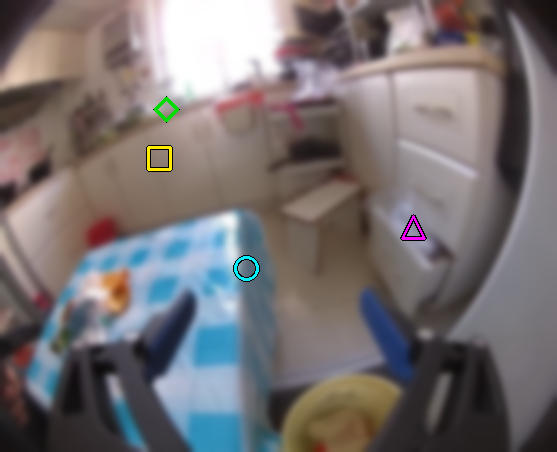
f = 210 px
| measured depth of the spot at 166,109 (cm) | 140.3 |
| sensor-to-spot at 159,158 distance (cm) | 114.5 |
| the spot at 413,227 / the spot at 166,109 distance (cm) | 190.1 |
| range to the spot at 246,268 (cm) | 39.9 |
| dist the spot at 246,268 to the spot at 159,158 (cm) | 115.2 |
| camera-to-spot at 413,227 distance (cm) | 50.1 |
